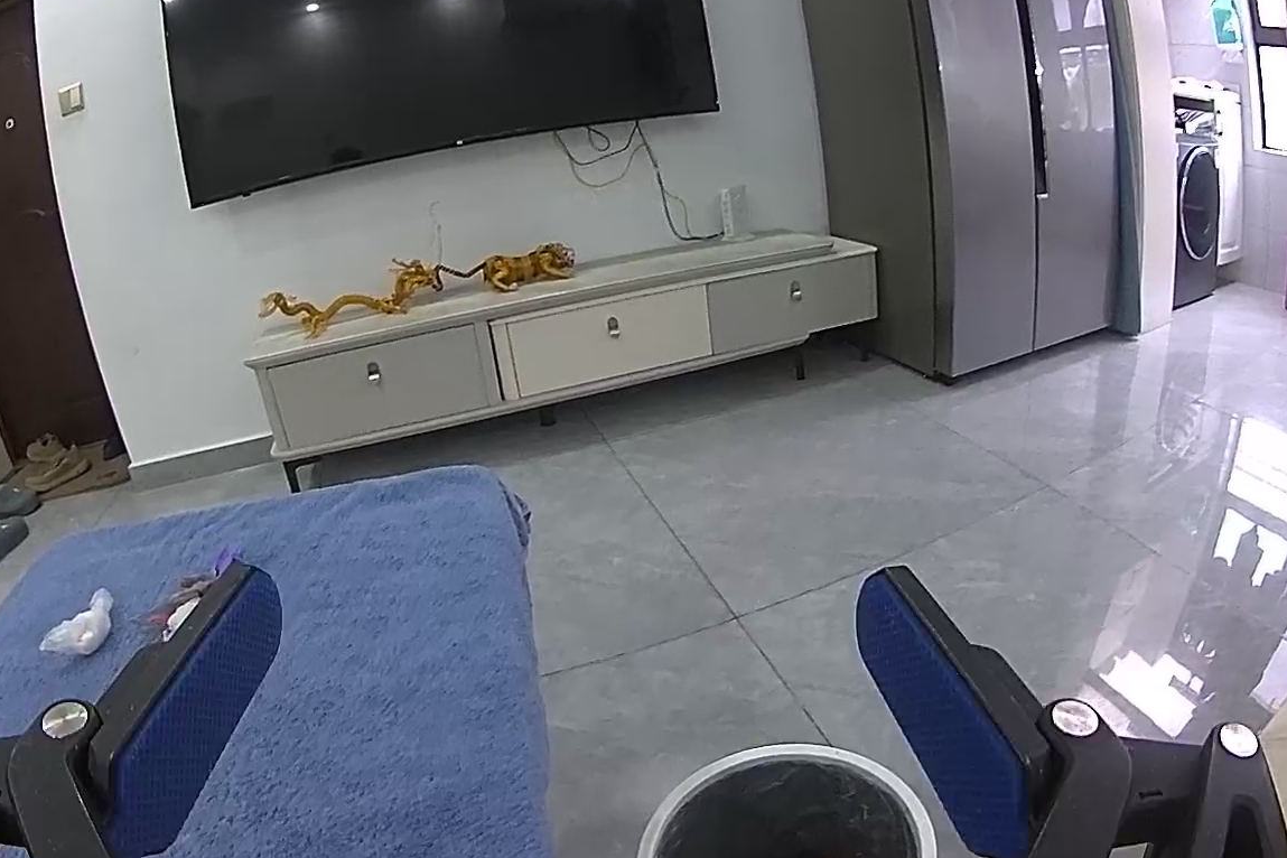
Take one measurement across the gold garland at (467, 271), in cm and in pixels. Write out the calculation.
Actual size ≈ 82.3 cm
Edges: (282, 314), (570, 248)
Size in pixels = √((570 − 282)² + (314 − 248)²) = 295 px
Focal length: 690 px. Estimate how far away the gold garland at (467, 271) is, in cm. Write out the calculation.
Depth = focal length × actual size / size in pixels = 690 × 82.3 / 295 = 192.5 cm
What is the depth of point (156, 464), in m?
1.945
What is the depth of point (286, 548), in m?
0.622
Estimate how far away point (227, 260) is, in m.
1.828
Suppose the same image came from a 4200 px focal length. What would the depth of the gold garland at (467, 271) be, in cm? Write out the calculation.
Depth = focal length × actual size / size in pixels = 4200 × 82.3 / 295 = 1171.7 cm
